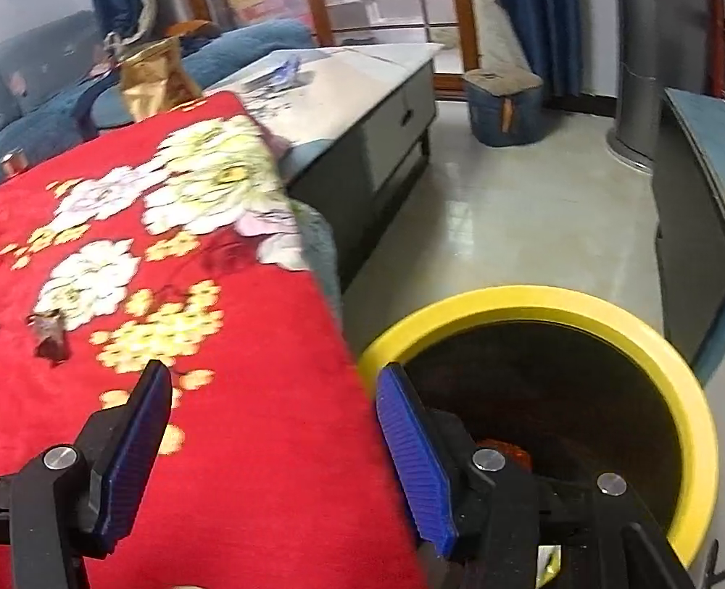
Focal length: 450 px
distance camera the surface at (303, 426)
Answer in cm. approx. 21.2 centimetres
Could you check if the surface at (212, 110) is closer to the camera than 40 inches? yes
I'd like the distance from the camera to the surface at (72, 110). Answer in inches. approx. 67.9 inches
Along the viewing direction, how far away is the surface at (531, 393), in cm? approx. 37.9 centimetres
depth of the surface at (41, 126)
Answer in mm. approx. 1656 millimetres
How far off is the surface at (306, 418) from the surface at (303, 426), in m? approx. 0.005 metres
